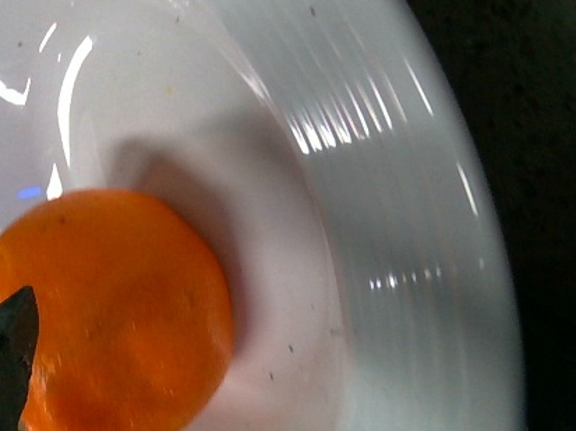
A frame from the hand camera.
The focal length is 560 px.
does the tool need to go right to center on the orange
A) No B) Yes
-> A
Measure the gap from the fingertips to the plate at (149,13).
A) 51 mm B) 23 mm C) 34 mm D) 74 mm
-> D
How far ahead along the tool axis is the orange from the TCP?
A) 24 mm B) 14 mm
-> B
